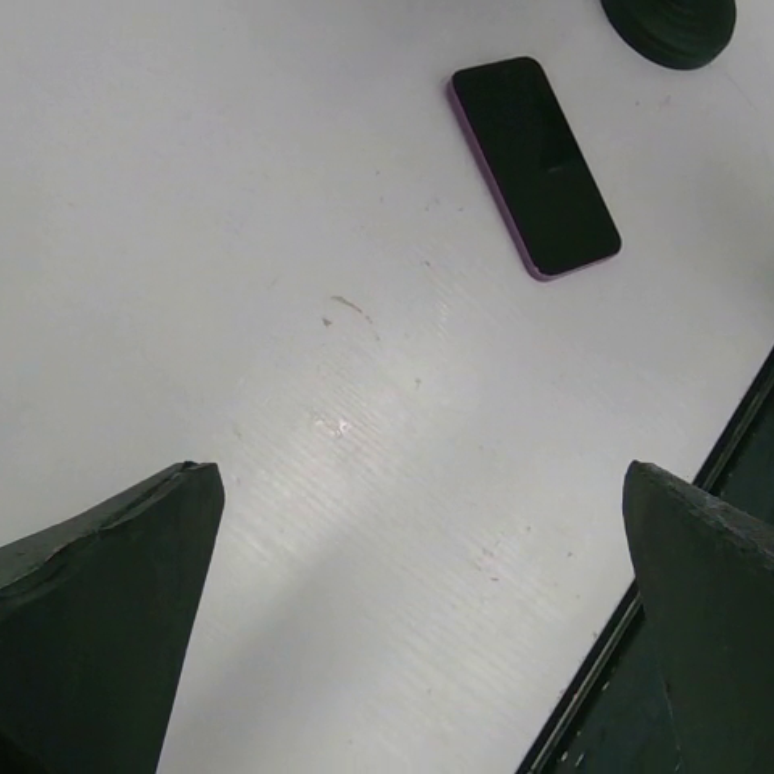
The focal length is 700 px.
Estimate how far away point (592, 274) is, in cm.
45.3
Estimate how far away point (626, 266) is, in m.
0.46
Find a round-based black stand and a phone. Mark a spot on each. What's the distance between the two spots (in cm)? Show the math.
Round-based black stand: pixel (679, 31), depth: about 50.9 cm
Phone: pixel (532, 162), depth: about 44.7 cm
Offset across the image: about 16.7 cm
Depth offset = 50.9 - 44.7 = 6.2 cm
Straight-line distance = sqrt(offset across the image^2 + depth offset^2) = sqrt(16.7^2 + 6.2^2) = 17.8 cm
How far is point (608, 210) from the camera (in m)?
0.47
